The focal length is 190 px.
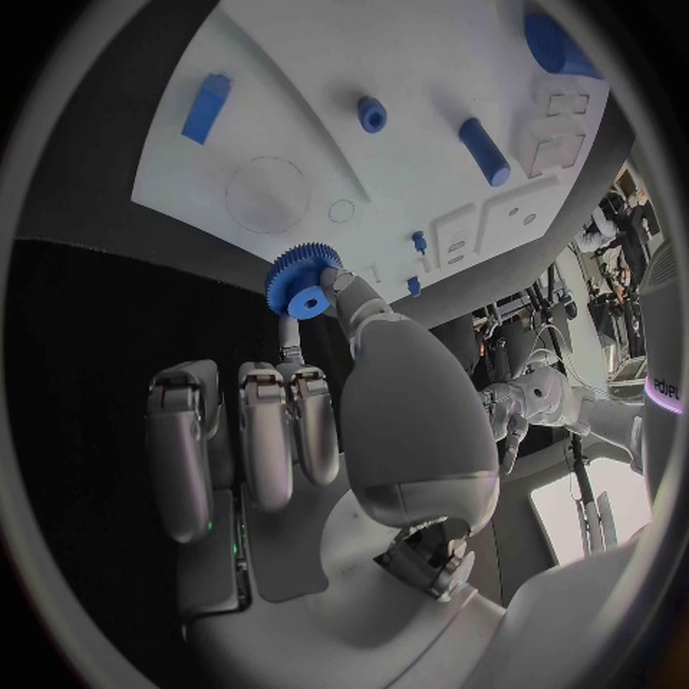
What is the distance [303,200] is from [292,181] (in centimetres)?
1.8

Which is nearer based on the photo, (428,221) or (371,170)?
(371,170)

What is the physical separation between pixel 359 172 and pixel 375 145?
0.063 feet

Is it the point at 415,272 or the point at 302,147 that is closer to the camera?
the point at 302,147

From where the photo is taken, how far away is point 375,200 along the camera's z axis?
13.4 cm

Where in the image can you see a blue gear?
(305, 280)

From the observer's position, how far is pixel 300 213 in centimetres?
14.2

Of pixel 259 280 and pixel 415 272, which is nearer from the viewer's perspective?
pixel 259 280

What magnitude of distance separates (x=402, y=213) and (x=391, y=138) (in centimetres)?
8.1

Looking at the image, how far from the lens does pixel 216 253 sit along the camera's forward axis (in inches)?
6.13

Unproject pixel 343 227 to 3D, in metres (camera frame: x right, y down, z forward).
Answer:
(0.004, -0.088, 0.169)

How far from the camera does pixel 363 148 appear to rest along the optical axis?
9.3cm

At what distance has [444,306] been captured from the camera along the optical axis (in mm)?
511

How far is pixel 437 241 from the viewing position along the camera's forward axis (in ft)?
0.682

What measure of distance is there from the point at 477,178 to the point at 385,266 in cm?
14.3

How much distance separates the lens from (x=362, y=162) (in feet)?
0.334

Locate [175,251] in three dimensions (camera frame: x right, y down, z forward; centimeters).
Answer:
(-15.2, -6.8, 13.2)

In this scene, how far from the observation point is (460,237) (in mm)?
200
